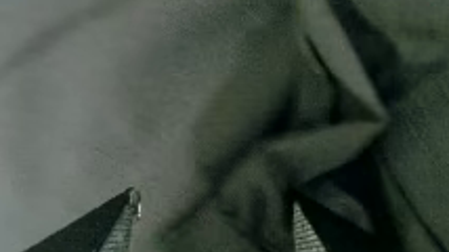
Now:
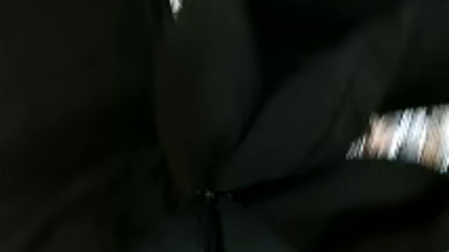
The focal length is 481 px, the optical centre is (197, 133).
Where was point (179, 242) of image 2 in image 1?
on the gripper
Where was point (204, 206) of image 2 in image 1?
on the gripper
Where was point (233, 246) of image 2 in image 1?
on the gripper
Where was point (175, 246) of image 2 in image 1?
on the gripper
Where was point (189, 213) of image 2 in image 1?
on the gripper
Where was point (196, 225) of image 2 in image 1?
on the gripper
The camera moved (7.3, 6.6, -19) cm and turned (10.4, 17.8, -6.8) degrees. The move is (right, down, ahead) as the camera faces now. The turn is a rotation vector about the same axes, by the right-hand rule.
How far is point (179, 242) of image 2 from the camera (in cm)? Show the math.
Same point in image 1: it moves with the camera, so can't triangulate
Estimated depth ≈ 12.6 cm
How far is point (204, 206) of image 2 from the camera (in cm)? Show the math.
Same point in image 1: it moves with the camera, so can't triangulate
Estimated depth ≈ 15.2 cm
